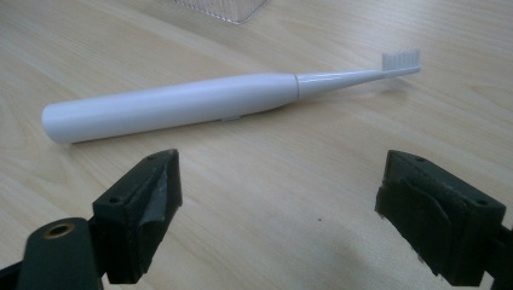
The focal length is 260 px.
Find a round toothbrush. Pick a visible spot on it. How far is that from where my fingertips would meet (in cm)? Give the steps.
Where the fingertips would meet: pixel (276, 160), depth ≈ 11.2 cm
Round toothbrush: pixel (183, 102), depth ≈ 15.7 cm
Forward = object depth − fingertip depth = 15.7 − 11.2 = 4.5 cm
Right of the fingertips ≈ -5.2 cm
Down from the fingertips ≈ -3.2 cm
Straight-line distance = √(forward² + right² + down²) = √(4.5² + (-5.2)² + (-3.2)²) = 7.6 cm
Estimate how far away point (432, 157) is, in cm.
14.7
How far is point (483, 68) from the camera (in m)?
0.178
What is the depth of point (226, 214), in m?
0.139
